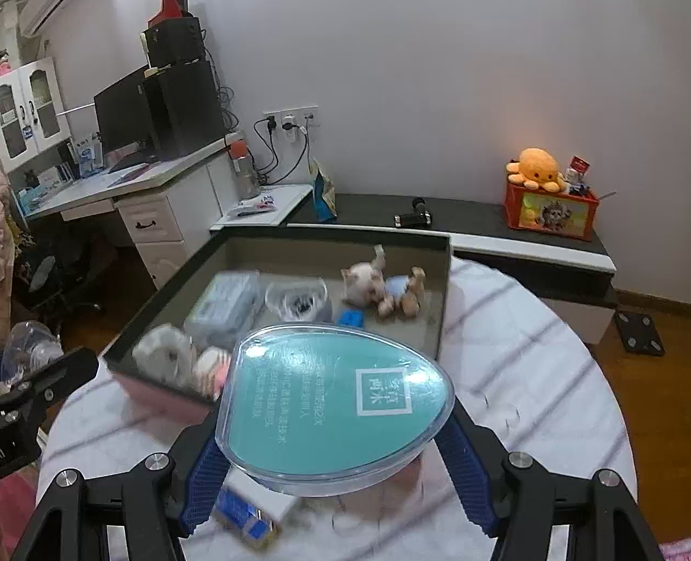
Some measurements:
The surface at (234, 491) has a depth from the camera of 18.3 centimetres.
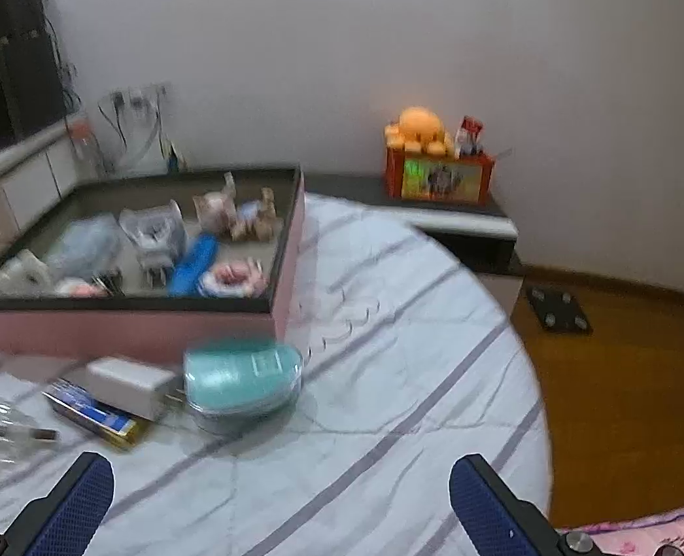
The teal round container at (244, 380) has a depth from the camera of 21.4 centimetres.
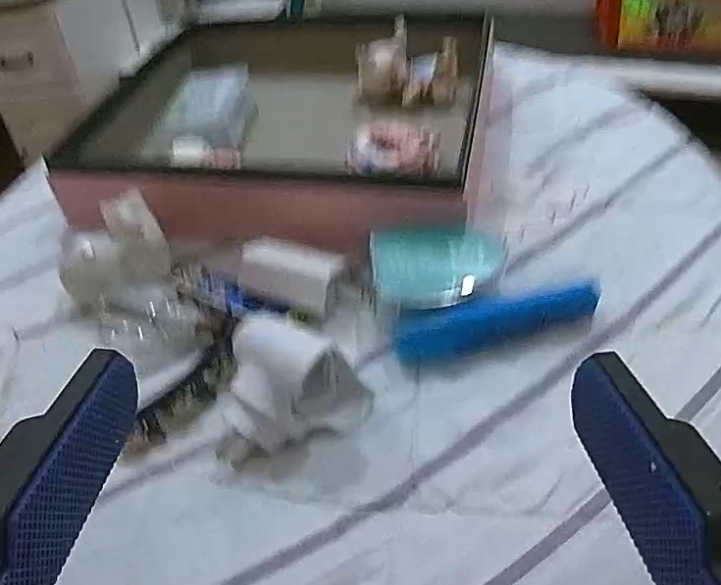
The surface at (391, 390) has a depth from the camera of 28.1 centimetres.
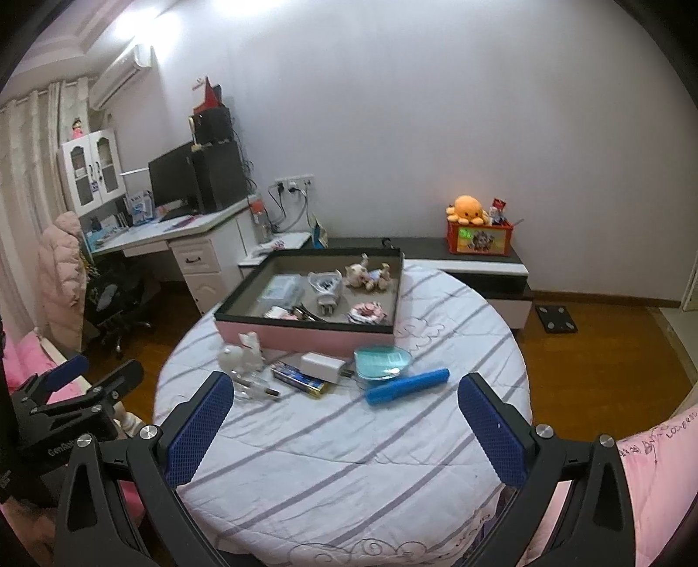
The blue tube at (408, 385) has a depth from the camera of 29.1 centimetres.
